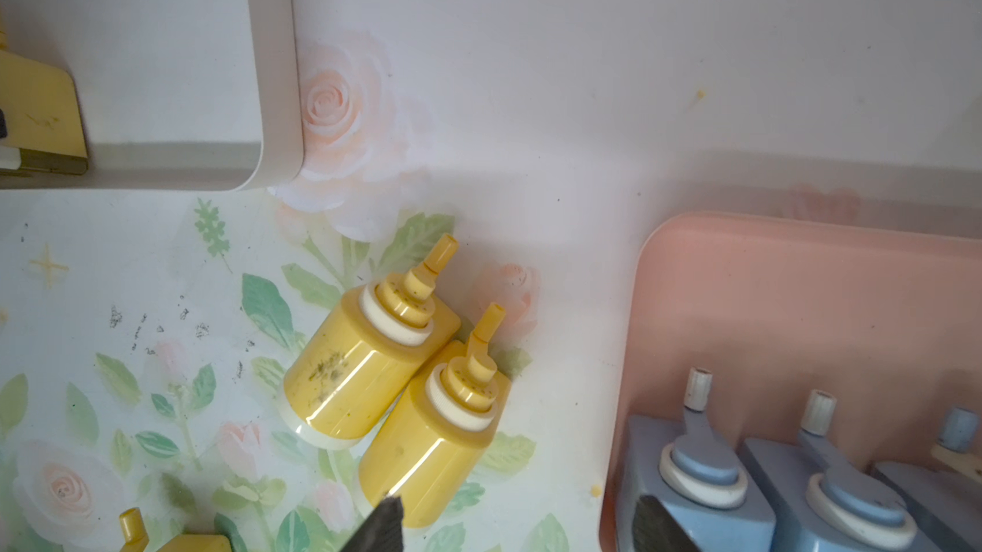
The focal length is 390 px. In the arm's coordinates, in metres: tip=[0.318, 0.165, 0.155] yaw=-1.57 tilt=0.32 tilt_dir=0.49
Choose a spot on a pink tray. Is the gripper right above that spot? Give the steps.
Pink tray: at (843, 301)
Where the gripper would land: (557, 335)
Offset right in the image ≈ 0.152 m
Offset up in the image ≈ 0.025 m
Image right, in the arm's axes = (cos(yaw), sin(yaw)) = (cos(-1.57), sin(-1.57)) = (0.001, -1.000)
Image up, in the arm's axes = (-sin(yaw), cos(yaw)) = (1.000, 0.001)
Move = offset right × image right + offset up × image up = 0.152 × (0.001, -1.000) + 0.025 × (1.000, 0.001) = (0.025, -0.152) m
Target = tip + move = (0.318, 0.165) + (0.025, -0.152) = (0.343, 0.013) m
Length of the move = √(0.025² + (-0.152)²) = 0.154 m
Lined up (within 0.02 m)? 0.154 ≥ 0.02, so no
